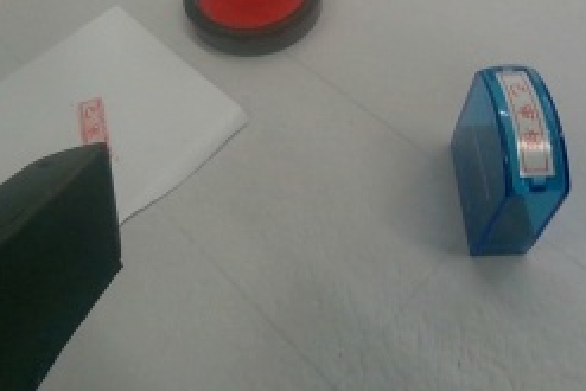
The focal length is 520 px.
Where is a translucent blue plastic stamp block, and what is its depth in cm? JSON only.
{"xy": [508, 145], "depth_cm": 15.4}
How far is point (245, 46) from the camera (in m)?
0.242
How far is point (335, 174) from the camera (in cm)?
21.5
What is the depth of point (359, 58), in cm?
24.6
